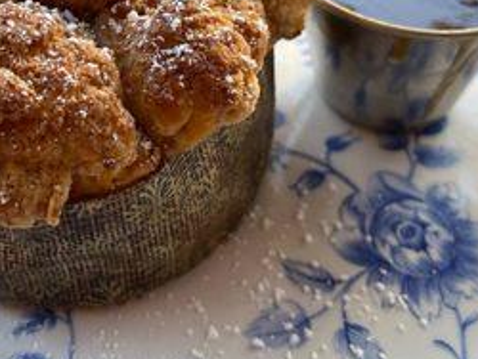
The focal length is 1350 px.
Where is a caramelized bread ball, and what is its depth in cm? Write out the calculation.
Position in the image: (33, 117)
Edges: (12, 2), (52, 222)
Apparent size = √((52 − 12)² + (222 − 2)²) = 224 px
Physical size ≈ 4.6 cm
Distance = focal length × physical size / apparent size = 1350 × 4.6 / 224 = 27.7 cm
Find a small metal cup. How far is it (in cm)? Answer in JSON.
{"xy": [413, 54], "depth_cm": 34.4}
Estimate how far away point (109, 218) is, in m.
0.30
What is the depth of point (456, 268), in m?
0.33
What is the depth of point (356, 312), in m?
0.32
